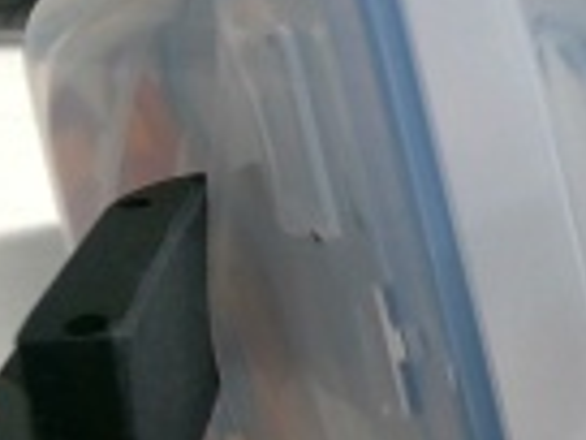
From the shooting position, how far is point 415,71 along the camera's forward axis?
99 mm

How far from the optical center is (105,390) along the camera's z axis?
8.1 cm

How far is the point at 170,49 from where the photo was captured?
0.130m

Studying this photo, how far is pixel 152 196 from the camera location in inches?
4.49

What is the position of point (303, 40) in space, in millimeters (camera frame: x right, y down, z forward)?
(1, -19, 101)

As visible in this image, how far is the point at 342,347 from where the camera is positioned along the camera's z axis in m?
0.106

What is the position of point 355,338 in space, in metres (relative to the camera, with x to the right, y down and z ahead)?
(0.007, 0.013, 0.104)

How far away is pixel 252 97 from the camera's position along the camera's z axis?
4.34 inches

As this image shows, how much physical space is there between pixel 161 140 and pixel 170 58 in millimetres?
12

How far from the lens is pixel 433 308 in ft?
0.318

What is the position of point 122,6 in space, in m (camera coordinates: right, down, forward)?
(-0.025, -0.031, 0.142)

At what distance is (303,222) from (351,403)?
0.022 metres

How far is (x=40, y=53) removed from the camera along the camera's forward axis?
167 millimetres

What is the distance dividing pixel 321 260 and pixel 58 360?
0.035 meters

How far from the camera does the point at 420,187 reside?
0.315 feet
